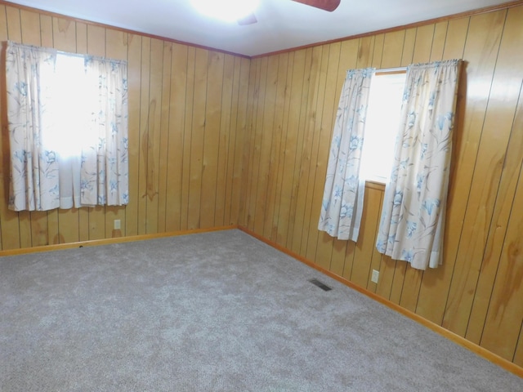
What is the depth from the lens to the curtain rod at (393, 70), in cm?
280.2
